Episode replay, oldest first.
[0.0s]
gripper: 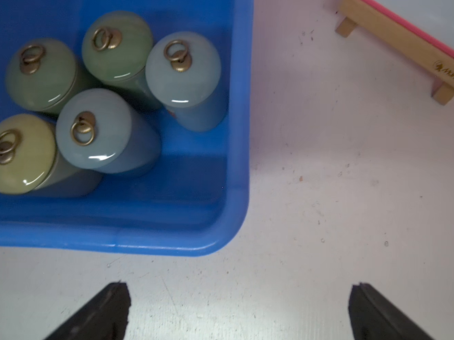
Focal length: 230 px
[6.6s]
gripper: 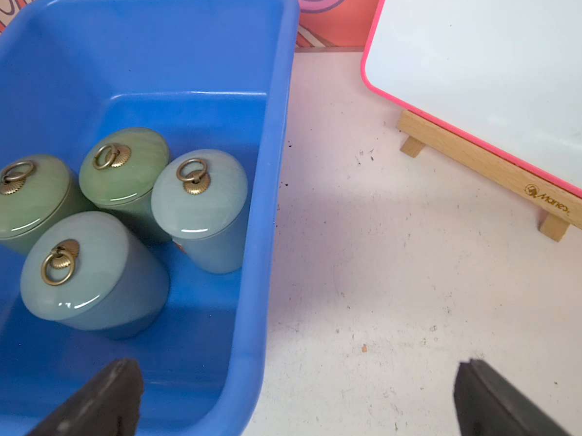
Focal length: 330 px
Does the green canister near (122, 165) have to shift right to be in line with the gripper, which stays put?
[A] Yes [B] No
A
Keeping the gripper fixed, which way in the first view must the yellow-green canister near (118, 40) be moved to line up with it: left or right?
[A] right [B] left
A
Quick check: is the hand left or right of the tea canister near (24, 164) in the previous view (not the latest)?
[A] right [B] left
A
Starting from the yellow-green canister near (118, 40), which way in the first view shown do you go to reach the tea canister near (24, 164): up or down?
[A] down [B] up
A
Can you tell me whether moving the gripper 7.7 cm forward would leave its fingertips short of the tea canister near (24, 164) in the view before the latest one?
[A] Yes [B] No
A
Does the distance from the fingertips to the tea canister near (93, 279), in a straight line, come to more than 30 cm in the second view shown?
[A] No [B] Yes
A
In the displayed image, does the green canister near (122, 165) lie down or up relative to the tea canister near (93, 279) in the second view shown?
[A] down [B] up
B
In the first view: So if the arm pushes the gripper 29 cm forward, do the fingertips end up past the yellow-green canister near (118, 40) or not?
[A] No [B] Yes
B
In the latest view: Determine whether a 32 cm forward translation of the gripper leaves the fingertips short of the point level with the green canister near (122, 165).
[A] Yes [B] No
B
